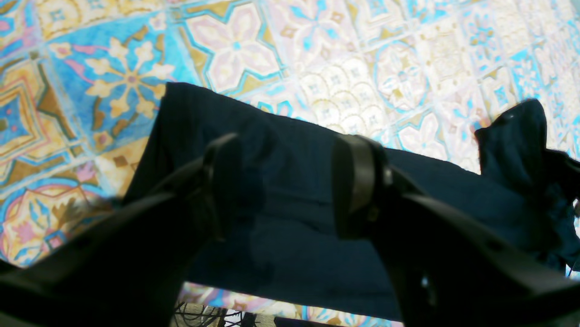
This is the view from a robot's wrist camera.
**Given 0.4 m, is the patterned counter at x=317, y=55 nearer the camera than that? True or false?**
true

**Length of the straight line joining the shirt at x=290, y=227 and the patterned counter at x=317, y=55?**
0.176 m

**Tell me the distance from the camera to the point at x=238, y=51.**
0.224 m

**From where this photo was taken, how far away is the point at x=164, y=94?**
0.199 m

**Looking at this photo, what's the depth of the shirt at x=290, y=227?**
0.231 m

